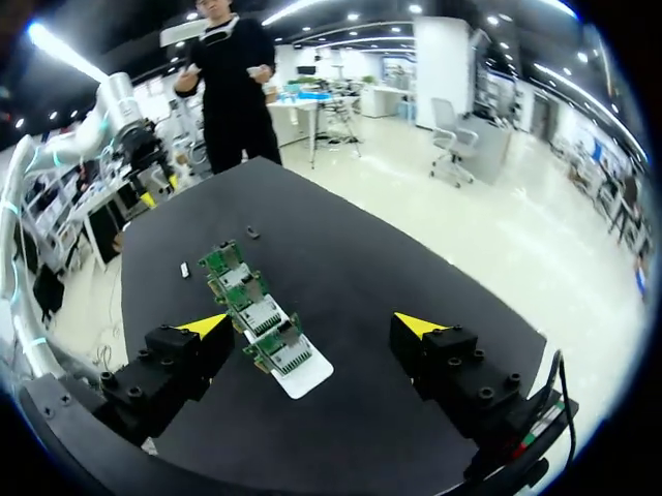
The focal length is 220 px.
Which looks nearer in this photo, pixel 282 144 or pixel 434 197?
pixel 434 197

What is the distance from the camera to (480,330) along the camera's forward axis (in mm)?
289

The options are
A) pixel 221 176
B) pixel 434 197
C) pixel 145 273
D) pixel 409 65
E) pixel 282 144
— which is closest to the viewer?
pixel 145 273

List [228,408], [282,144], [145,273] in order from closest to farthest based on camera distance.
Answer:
1. [228,408]
2. [145,273]
3. [282,144]

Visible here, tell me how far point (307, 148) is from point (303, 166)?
0.643 meters

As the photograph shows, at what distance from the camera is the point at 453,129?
1903 millimetres

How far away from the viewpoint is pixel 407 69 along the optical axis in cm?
387.9

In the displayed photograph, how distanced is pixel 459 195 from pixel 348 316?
7.182 ft

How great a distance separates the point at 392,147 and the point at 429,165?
69.2cm

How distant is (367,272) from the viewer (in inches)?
16.34

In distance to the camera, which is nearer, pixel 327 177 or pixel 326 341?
pixel 326 341

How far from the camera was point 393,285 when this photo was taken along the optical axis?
0.387 m

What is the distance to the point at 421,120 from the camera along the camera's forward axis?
11.212 feet

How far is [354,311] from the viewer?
0.359m

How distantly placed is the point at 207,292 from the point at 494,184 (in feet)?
10.251

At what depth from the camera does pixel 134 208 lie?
2176 millimetres

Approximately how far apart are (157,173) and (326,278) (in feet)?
7.590

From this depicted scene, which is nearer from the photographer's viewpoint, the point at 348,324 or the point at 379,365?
the point at 379,365

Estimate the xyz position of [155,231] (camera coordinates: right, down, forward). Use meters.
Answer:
(-0.541, -0.031, 0.583)

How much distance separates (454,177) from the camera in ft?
7.123

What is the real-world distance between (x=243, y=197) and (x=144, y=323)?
0.472 meters

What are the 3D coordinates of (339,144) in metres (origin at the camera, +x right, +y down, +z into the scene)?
(0.321, -1.444, 3.020)

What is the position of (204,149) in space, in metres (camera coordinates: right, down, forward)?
(-1.324, -1.071, 2.140)
